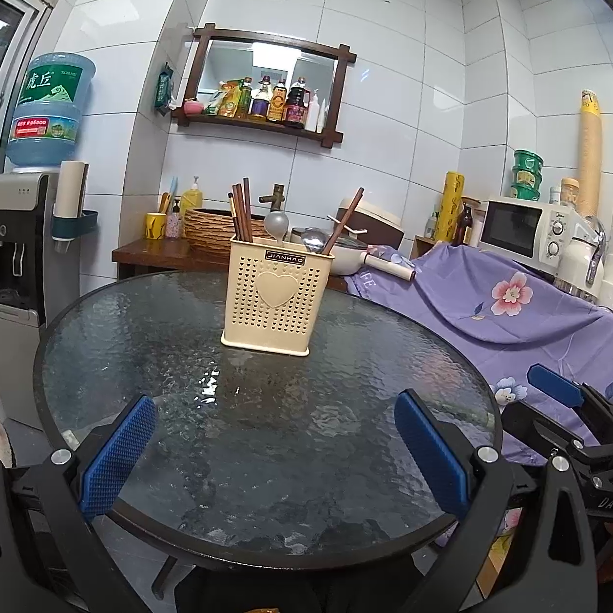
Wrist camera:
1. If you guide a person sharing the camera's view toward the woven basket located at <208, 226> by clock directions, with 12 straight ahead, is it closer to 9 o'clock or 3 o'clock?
9 o'clock
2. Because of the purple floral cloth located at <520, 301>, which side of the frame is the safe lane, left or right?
left
